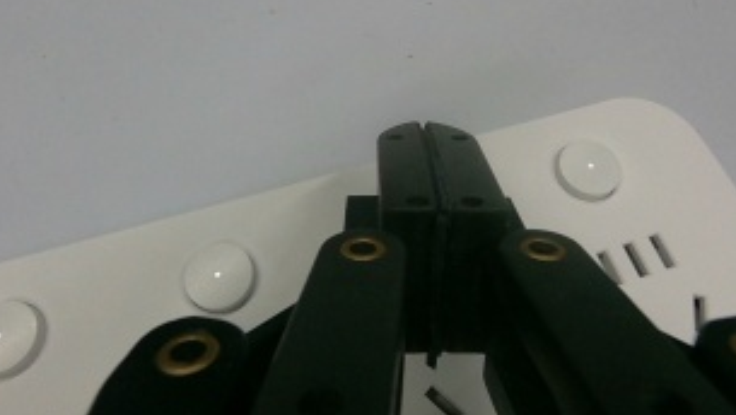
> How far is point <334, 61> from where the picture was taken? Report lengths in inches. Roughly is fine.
7 inches
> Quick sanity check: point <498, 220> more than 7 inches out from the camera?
No
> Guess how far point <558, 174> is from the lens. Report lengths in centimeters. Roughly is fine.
12 centimeters
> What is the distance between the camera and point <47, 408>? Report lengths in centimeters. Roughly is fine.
10 centimeters
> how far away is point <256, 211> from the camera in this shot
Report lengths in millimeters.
115 millimeters
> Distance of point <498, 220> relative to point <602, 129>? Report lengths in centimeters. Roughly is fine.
6 centimeters
